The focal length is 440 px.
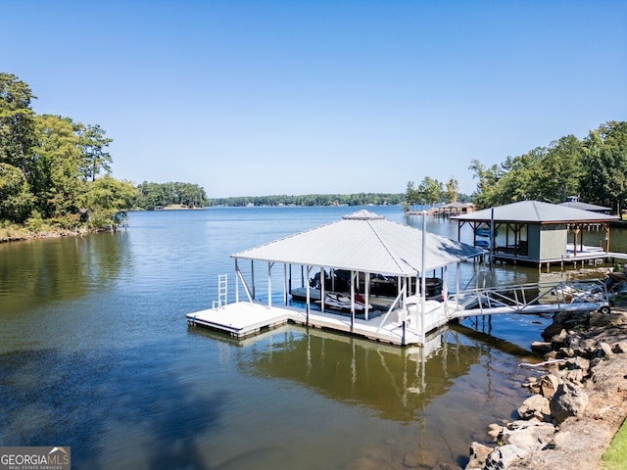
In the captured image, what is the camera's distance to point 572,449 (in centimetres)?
699

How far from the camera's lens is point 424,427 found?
32.6 ft

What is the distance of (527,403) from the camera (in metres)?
10.0

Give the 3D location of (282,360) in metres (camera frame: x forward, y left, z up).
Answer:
(14.17, 0.99, -4.03)

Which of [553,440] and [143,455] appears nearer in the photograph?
[553,440]

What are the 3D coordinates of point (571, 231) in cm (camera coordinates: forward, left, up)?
(5388, -3140, 42)

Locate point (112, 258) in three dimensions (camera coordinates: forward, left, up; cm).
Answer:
(3747, 1703, -203)

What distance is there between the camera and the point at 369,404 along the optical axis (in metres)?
11.1

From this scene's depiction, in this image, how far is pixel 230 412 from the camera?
424 inches

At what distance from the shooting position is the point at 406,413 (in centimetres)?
1061

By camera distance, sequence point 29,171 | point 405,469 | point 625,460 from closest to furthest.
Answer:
point 625,460 → point 405,469 → point 29,171

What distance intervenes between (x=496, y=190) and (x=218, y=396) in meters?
76.7

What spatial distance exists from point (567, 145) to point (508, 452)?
240 ft

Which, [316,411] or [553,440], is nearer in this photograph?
[553,440]

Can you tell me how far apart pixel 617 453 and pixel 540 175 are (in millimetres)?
67460

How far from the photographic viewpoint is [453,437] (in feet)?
31.0

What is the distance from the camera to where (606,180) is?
179 ft

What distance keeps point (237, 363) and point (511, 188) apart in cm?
7002

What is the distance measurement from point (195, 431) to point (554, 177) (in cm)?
6475

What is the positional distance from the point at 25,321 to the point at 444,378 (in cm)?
1709

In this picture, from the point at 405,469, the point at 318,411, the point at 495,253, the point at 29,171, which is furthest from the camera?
the point at 29,171

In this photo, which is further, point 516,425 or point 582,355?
point 582,355

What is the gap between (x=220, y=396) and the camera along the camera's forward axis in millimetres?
11742
